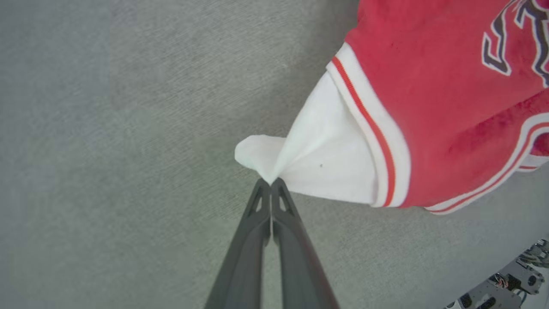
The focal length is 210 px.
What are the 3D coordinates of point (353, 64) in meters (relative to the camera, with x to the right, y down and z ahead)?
(0.052, -0.055, 0.135)

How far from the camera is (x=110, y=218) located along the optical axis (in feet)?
0.571

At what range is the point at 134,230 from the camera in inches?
6.85

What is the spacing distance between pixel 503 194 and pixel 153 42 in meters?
0.376

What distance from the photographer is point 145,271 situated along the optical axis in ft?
0.568

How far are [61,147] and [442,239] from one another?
36.1 cm

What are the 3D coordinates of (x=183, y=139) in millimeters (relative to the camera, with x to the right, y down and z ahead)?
(-77, -8, 180)

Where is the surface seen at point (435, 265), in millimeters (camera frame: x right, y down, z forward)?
(157, 112, 197)

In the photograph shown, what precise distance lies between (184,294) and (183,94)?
0.561ft

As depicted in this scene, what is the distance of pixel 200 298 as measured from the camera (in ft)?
0.577

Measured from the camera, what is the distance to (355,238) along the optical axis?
186 mm

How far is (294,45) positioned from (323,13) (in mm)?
43

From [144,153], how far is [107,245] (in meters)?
0.083

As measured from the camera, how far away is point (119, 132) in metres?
0.180

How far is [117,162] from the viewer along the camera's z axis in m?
0.177

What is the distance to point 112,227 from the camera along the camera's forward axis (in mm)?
174

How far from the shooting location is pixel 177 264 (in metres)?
0.175

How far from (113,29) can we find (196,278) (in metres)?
0.239
